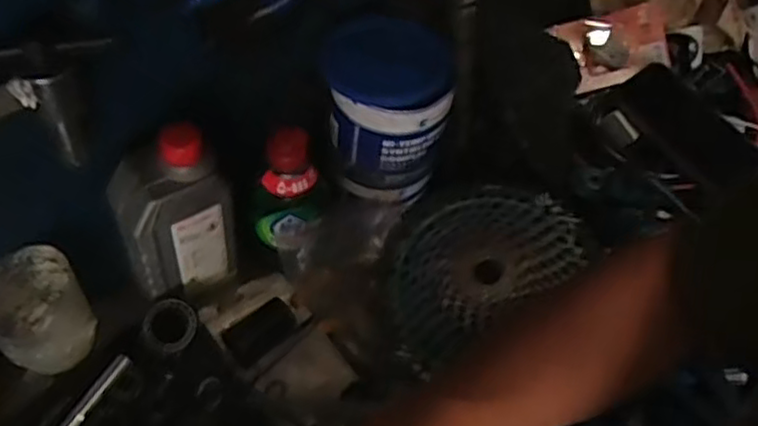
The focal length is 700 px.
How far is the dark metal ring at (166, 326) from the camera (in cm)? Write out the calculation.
Opposite edges: (141, 326), (198, 326)
True size ≈ 4.6 cm
Apparent size = 198 - 141 = 57 px
Depth = focal length * true size / apparent size = 700 * 4.6 / 57 = 56.5 cm
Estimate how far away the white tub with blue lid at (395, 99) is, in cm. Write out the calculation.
Opposite edges: (387, 17), (387, 201)
True size ≈ 15.5 cm
Apparent size = 201 - 17 = 184 px
Depth = focal length * true size / apparent size = 700 * 15.5 / 184 = 59.0 cm
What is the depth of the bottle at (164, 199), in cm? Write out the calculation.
Opposite edges: (161, 129), (216, 286)
True size ≈ 13.1 cm
Apparent size = sqrt((216 - 161)^2 + (286 - 129)^2) = 166 px
Depth = focal length * true size / apparent size = 700 * 13.1 / 166 = 55.2 cm
